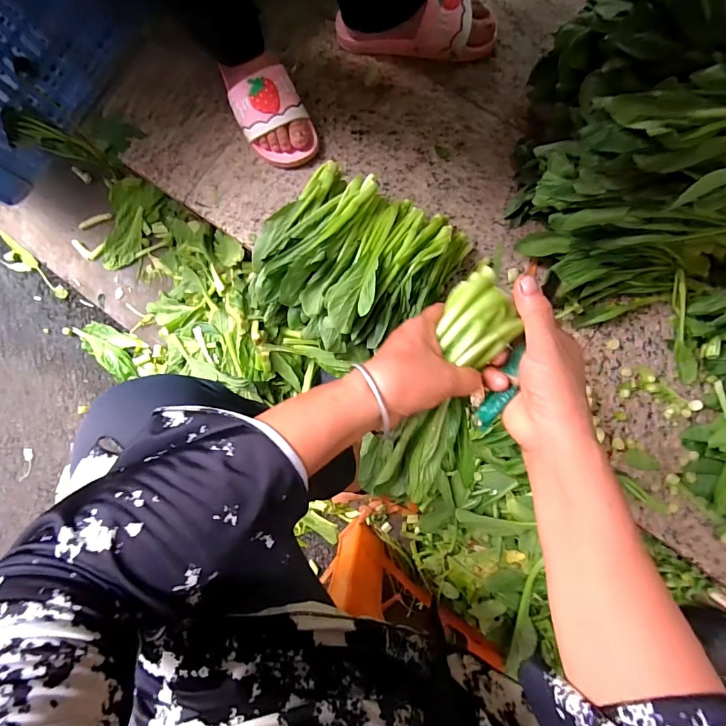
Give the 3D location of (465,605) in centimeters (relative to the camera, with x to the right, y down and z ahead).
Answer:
(15.9, 37.8, 63.8)

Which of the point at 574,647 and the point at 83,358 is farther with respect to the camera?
the point at 83,358

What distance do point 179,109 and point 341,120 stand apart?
0.865 ft

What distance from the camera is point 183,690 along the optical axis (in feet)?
0.985

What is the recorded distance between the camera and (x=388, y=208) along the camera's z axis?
0.528m

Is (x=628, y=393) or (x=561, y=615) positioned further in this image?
(x=628, y=393)

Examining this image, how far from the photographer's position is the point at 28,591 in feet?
0.629

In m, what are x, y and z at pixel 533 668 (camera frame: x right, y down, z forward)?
(0.121, 0.216, 0.290)

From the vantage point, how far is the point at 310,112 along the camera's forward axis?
62.3 cm

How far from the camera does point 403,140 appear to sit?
60.6 cm

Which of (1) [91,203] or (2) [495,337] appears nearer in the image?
(2) [495,337]

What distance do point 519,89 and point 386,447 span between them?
0.574 m

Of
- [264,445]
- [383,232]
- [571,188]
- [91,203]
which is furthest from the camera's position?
[91,203]

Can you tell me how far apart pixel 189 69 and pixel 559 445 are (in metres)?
0.740

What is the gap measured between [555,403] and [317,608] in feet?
0.871

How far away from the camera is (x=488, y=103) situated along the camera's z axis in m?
0.604

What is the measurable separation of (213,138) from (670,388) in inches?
29.33

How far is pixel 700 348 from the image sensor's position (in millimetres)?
530

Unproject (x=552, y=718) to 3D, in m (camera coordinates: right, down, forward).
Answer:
(0.124, 0.233, 0.269)

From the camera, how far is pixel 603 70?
1.313 ft

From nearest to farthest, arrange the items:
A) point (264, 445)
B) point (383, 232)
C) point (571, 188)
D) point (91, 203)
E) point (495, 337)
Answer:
1. point (264, 445)
2. point (495, 337)
3. point (571, 188)
4. point (383, 232)
5. point (91, 203)

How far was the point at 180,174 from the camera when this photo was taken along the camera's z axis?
0.633 meters

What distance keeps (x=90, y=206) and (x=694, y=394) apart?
1.060m
